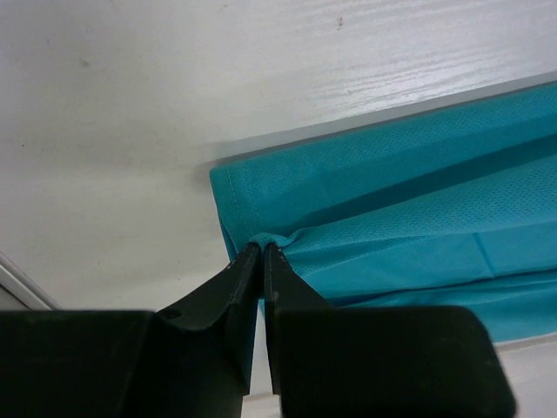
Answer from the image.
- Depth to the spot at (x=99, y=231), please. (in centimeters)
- Approximately 19.4 cm.
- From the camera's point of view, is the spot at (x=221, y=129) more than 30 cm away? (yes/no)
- No
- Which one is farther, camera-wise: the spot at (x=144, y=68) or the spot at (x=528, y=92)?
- That's the spot at (x=528, y=92).
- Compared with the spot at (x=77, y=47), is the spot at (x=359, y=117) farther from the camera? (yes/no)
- Yes
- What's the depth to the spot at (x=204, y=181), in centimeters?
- It's 18.0 cm away.
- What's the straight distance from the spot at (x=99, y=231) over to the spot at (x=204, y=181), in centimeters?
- Just about 7.0 cm.
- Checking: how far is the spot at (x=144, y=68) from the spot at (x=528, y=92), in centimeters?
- roughly 18.0 cm
